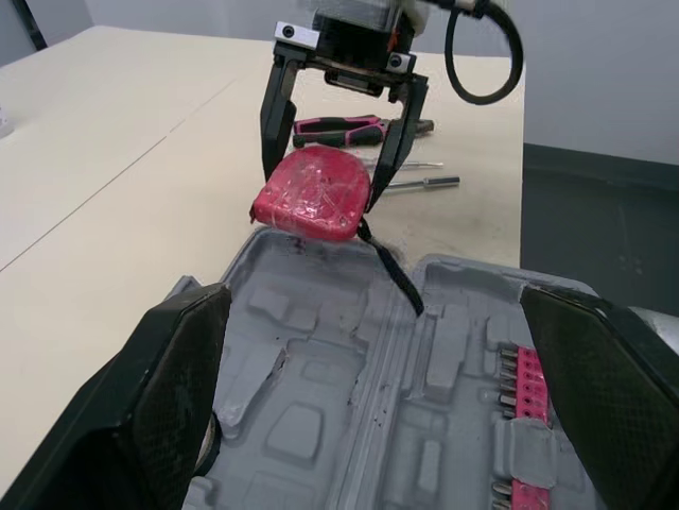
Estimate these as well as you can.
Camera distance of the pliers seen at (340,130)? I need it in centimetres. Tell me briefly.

The camera is separated from the pliers seen at (340,130) by 47cm.

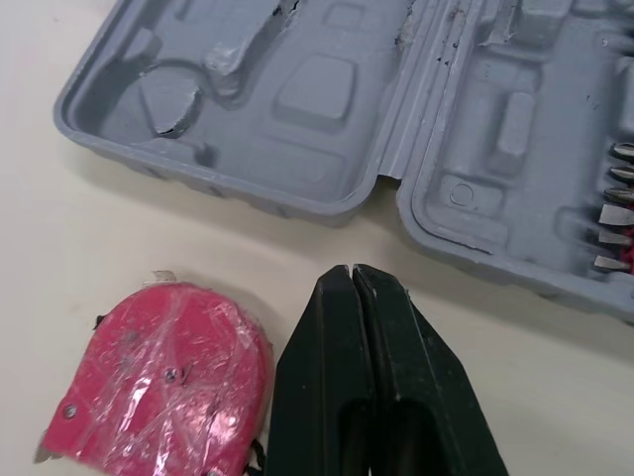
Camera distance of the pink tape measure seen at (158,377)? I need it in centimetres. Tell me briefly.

The camera is separated from the pink tape measure seen at (158,377) by 11cm.

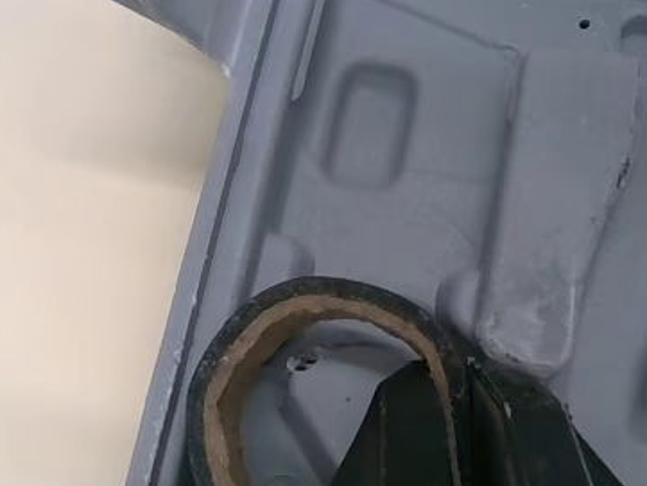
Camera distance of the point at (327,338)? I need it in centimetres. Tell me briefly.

The camera is separated from the point at (327,338) by 11cm.

